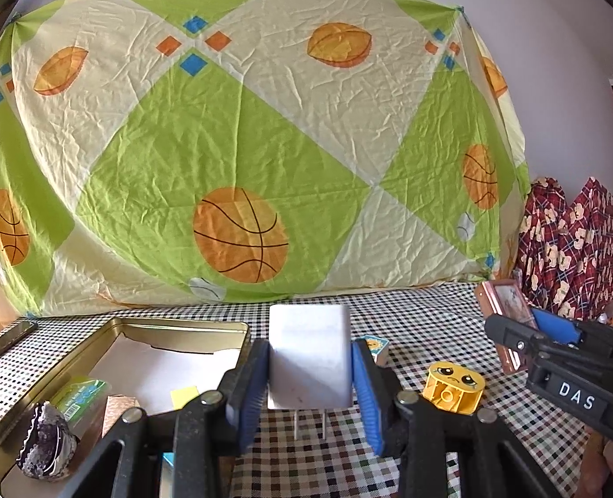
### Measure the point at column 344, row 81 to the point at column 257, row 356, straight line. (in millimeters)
Around 492 mm, point to point.

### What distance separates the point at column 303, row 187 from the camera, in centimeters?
Approximately 44.1 cm.

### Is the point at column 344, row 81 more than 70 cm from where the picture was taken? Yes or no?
no

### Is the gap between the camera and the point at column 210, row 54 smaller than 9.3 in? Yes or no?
no

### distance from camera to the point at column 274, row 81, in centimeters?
39.8 cm from the camera.

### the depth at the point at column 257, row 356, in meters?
The camera is 0.098 m from the point at column 257, row 356.

